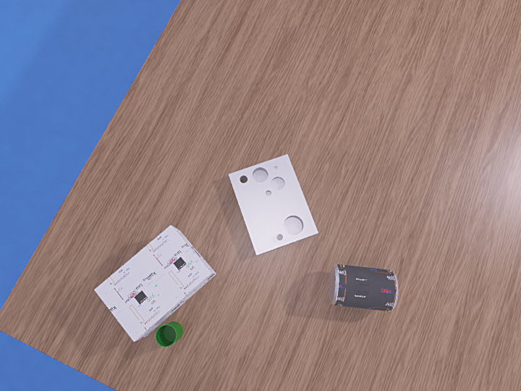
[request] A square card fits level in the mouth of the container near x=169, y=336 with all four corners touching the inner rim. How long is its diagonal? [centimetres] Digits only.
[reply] 3.5
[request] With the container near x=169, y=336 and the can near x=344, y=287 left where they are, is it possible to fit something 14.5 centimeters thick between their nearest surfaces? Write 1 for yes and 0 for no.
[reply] 1
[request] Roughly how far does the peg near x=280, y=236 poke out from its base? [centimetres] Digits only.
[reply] 0.8
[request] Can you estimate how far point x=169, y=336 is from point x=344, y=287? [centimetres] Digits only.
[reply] 33.5
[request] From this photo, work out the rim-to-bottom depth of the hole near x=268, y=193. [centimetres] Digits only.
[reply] 1.0
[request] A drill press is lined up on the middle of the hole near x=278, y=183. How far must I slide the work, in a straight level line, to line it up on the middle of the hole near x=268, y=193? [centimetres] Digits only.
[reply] 2.8
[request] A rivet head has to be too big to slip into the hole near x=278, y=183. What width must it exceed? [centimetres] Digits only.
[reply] 2.7
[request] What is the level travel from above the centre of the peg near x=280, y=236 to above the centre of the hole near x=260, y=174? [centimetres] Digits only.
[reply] 13.1
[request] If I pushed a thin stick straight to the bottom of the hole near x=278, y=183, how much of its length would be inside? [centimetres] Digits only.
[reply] 1.1
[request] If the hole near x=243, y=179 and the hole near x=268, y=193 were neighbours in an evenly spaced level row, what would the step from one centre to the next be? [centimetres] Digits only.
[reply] 5.7
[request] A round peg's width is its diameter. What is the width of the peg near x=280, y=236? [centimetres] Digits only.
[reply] 1.2
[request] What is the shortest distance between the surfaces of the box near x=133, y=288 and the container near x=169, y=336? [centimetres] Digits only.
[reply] 0.9
